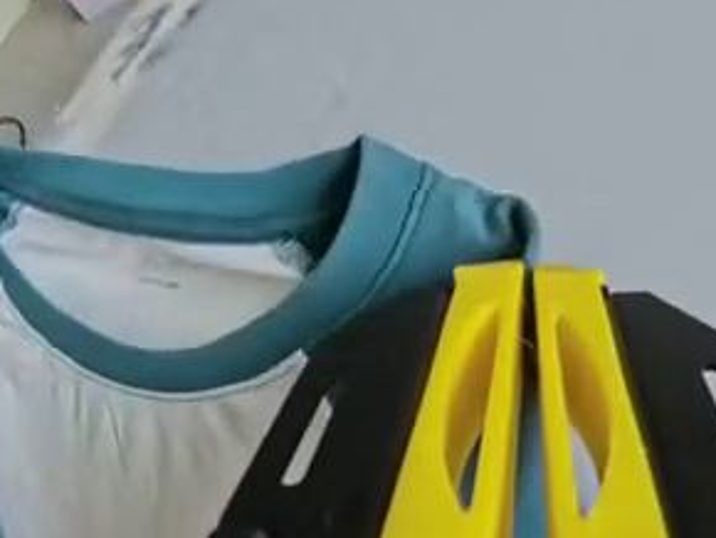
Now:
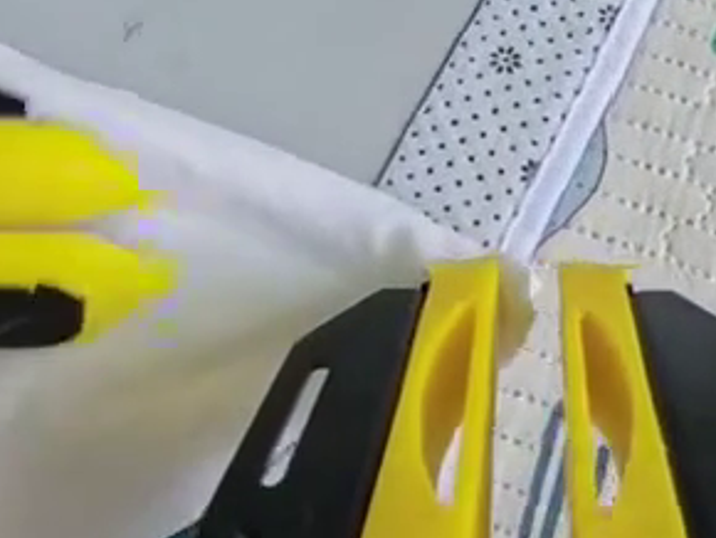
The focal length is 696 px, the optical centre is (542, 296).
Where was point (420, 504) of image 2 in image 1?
moved
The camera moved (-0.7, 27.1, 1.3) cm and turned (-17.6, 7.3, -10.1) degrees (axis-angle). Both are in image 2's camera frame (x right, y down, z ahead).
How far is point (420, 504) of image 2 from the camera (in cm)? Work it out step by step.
Match in image 1: it moved, so can't triangulate
Estimated depth ≈ 7.6 cm
